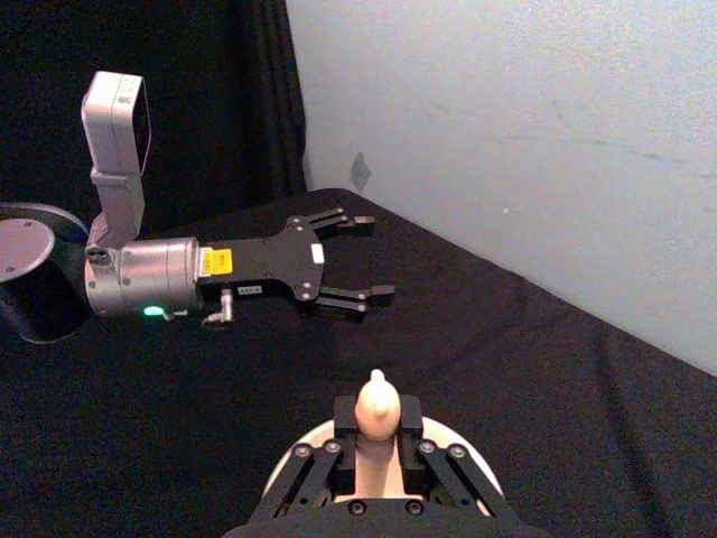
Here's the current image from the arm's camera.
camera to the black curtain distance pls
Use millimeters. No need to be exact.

854 mm.

